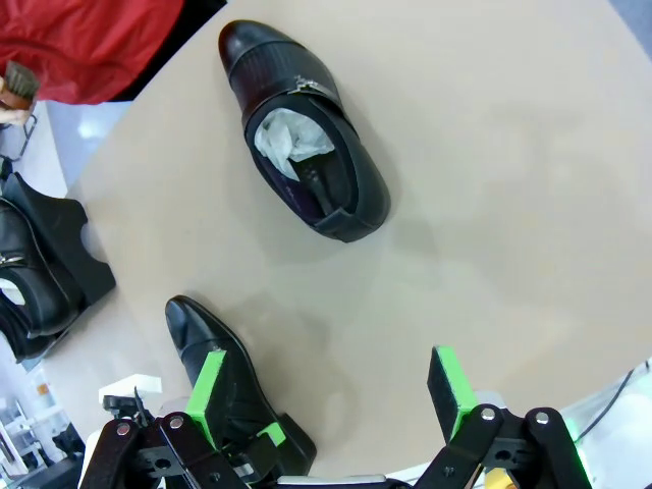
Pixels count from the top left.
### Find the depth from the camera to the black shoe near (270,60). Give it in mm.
approx. 310 mm

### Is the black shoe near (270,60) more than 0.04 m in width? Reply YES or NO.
YES

